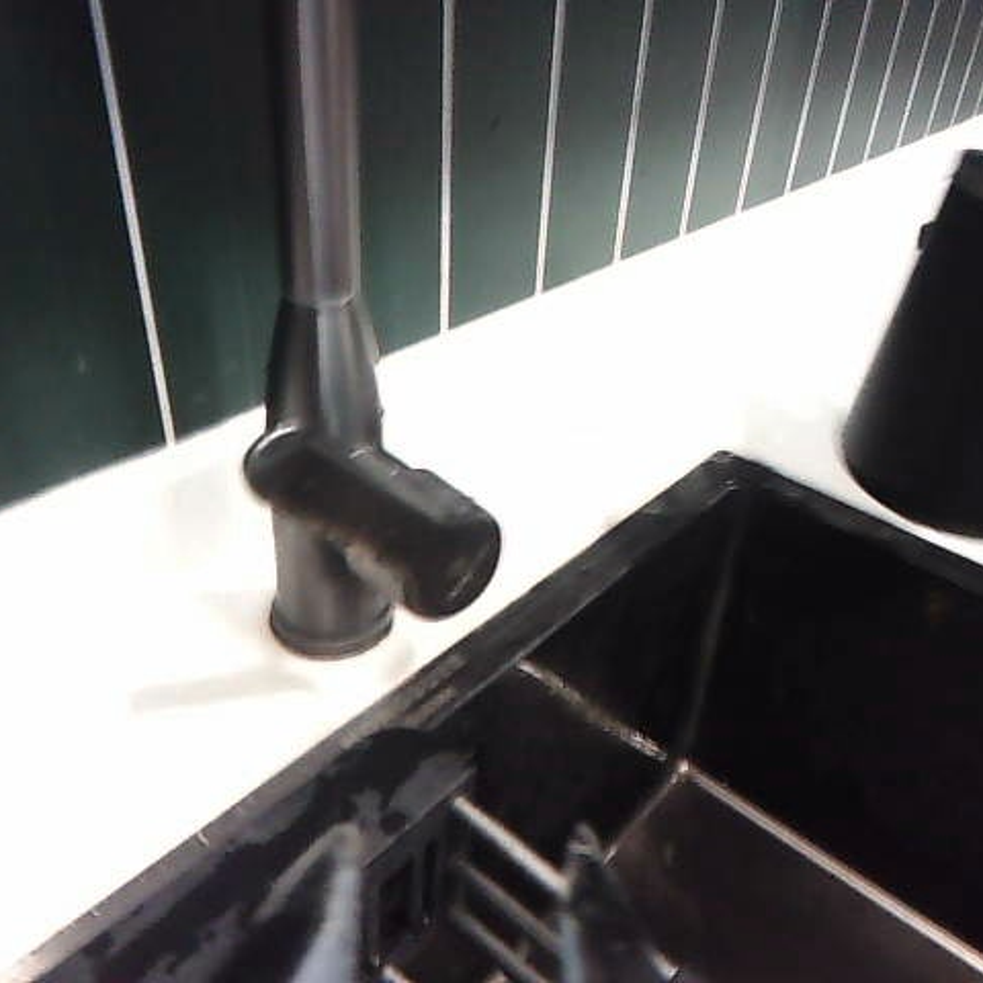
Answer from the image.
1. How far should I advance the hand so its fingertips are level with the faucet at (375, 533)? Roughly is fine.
15cm
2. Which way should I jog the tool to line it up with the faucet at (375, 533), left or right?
left
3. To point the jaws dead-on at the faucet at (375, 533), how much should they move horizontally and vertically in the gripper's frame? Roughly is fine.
left: 4cm, down: 5cm
